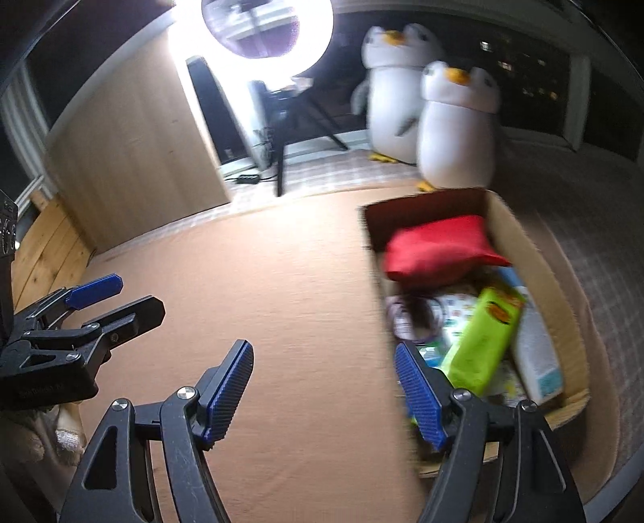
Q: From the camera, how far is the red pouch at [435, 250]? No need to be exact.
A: approx. 20 cm
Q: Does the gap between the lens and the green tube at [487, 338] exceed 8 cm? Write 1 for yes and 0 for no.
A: 1
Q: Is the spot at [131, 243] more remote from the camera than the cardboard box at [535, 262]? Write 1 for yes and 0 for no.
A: 1
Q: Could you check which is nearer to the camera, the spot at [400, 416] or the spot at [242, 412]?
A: the spot at [400, 416]
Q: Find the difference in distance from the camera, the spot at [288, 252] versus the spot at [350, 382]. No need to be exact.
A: approx. 12 cm
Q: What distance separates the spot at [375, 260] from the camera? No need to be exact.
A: approx. 28 cm
